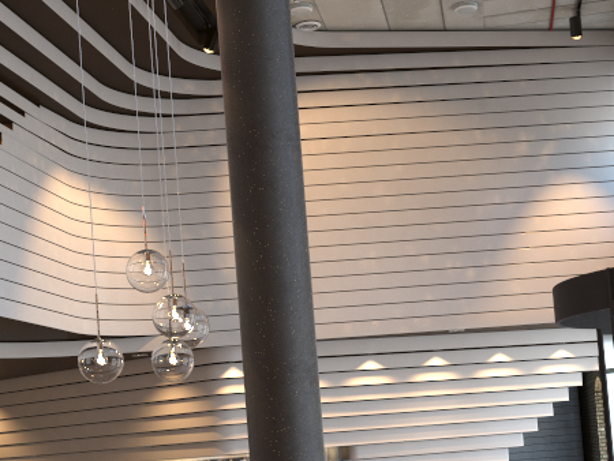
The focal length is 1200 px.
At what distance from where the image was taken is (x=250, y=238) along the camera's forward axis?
5934 millimetres

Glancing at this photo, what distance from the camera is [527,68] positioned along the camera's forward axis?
47.6ft

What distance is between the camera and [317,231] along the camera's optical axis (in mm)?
14108

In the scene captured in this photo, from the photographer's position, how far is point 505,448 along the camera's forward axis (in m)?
15.4

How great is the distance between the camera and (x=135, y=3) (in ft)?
38.6

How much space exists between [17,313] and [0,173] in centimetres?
131

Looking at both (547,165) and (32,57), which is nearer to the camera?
(32,57)

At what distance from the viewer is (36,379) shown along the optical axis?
16.0 m

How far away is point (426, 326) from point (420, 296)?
1.17 feet

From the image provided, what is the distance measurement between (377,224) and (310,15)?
247cm

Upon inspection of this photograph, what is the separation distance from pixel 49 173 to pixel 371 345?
14.1ft

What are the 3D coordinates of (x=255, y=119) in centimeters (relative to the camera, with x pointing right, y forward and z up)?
(-25, 601, 54)

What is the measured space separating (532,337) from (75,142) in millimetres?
6001

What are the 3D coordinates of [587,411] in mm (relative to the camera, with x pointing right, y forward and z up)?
(7184, 30596, -4623)

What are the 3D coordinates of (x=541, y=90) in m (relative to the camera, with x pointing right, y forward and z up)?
(2.75, 14.50, 1.62)

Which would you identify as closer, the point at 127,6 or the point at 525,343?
the point at 127,6

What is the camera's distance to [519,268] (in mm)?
14122

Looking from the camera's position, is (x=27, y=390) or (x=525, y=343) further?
(x=27, y=390)

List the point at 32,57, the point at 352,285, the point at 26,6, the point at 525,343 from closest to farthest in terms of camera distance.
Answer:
the point at 26,6
the point at 32,57
the point at 352,285
the point at 525,343

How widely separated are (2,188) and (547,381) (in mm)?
7463

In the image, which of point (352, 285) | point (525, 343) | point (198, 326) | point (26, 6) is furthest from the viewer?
point (525, 343)

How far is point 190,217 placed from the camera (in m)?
14.0

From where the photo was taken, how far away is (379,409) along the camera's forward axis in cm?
1469
